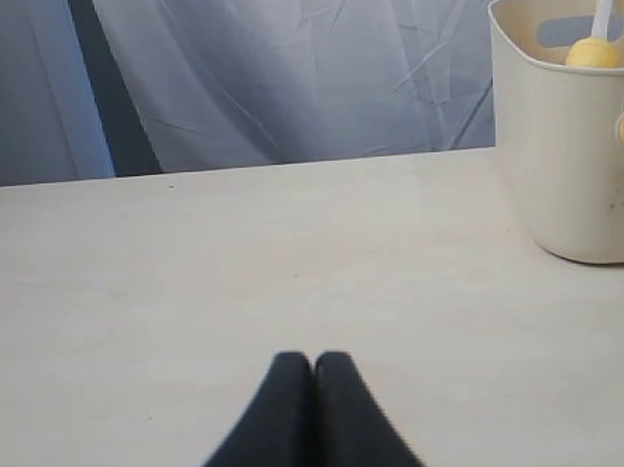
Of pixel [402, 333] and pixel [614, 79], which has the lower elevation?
Pixel [402, 333].
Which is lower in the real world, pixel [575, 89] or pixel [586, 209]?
Pixel [586, 209].
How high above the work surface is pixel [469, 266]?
0 mm.
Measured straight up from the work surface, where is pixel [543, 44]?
97 mm.
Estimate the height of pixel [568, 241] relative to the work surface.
21 mm.
